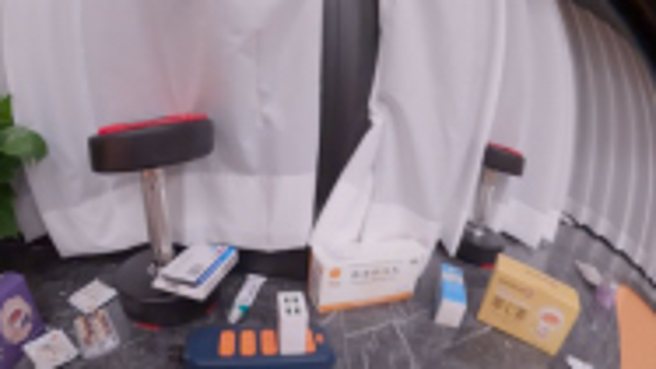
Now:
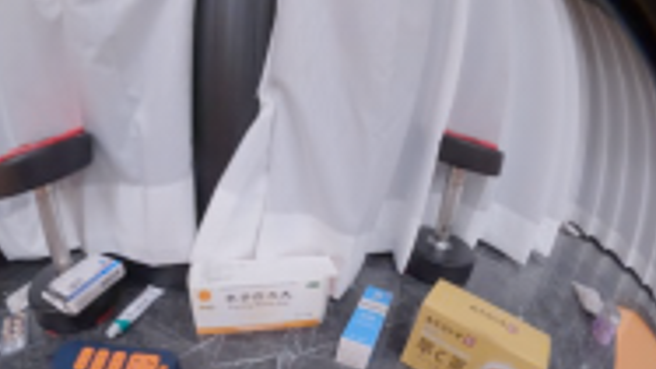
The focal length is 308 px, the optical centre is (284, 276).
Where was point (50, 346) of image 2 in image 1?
[158, 339]
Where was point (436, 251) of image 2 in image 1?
[475, 237]
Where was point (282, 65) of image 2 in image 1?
[391, 84]
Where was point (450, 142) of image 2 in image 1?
[490, 149]
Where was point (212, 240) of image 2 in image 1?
[331, 226]
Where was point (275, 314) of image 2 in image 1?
[383, 288]
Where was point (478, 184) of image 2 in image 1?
[503, 183]
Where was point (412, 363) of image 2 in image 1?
[486, 319]
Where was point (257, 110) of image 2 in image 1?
[369, 118]
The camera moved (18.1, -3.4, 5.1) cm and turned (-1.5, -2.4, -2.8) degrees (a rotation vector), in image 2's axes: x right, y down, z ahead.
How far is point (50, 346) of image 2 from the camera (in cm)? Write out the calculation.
Match in image 1: (158, 339)
Lens distortion: too large to triangulate
Depth: about 33.7 cm
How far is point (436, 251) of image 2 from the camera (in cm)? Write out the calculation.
Match in image 1: (475, 237)
Lens distortion: too large to triangulate
Depth: about 51.7 cm
